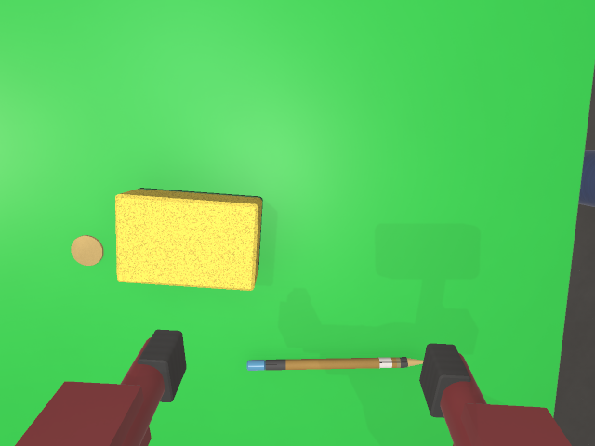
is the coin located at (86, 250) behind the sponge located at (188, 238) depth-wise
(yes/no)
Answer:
Yes
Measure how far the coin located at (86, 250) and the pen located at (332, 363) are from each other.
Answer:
About 20.4 cm
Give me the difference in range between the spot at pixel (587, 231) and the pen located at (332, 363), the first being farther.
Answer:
About 82.9 cm
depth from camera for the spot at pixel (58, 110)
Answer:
About 25.7 cm
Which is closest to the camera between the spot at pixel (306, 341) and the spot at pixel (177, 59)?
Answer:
The spot at pixel (177, 59)
